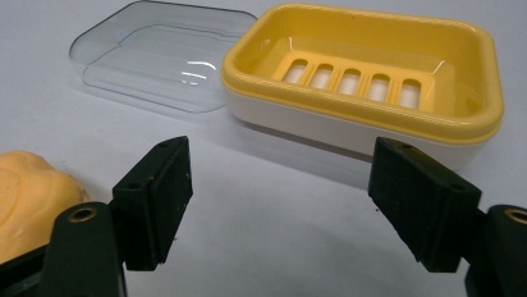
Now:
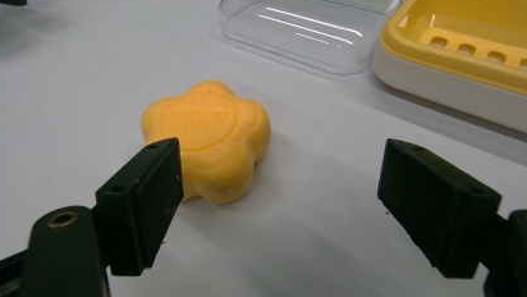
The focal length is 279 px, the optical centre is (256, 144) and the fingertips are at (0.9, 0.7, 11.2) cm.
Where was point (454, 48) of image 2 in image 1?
[312, 69]
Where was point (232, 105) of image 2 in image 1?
[16, 184]
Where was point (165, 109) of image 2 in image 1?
out of view
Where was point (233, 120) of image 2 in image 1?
[11, 205]
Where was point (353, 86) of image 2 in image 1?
[212, 124]
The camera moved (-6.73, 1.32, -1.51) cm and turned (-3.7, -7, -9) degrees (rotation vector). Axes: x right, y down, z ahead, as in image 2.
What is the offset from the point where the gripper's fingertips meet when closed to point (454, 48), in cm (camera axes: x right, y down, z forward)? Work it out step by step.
Same point in image 1: (312, 69)
Lens distortion: small
Without the rotation = (312, 69) rotated by (3.7, 7, 9) degrees = (363, 59)
Parallax in x = 363 − 454 = -91 px
Pixels from centre = 363 − 256 = 107 px
Depth = (focal length × move right − pixels from centre × move ahead) ÷ parallax = (279 × (-6.73) − 107 × (-1.51)) ÷ (-91) = (-1877.67 − (-161.57)) ÷ (-91) = -1716.1 ÷ (-91) = 18.9 cm
Right of the camera ≈ 13.6 cm
Down from the camera ≈ -6.6 cm
Offset = (right, down, depth) − fingertips = (13.6, -6.6, 18.9) − (0.9, 0.7, 11.2) = (12.7, -7.3, 7.7) cm
Between the fingers? no
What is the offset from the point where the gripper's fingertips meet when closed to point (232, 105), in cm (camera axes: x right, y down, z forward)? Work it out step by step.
Same point in image 1: (16, 184)
Lens distortion: small
Without the rotation = (16, 184) rotated by (3.7, 7, 9) degrees = (69, 131)
Parallax in x = 69 − 232 = -163 px
Pixels from centre = 69 − 256 = -187 px
Depth = (focal length × move right − pixels from centre × move ahead) ÷ parallax = (279 × (-6.73) − (-187) × (-1.51)) ÷ (-163) = (-1877.67 − 282.37) ÷ (-163) = -2160.04 ÷ (-163) = 13.3 cm
Right of the camera = (x − centre x) × depth ÷ focal length = (232 − 256) × 13.3 ÷ 279 = -1.1 cm
Down from the camera = (y − centre y) × depth ÷ focal length = (105 − 144) × 13.3 ÷ 279 = -1.9 cm
Offset = (right, down, depth) − fingertips = (-1.1, -1.9, 13.3) − (0.9, 0.7, 11.2) = (-2.0, -2.6, 2.1) cm
Between the fingers? no
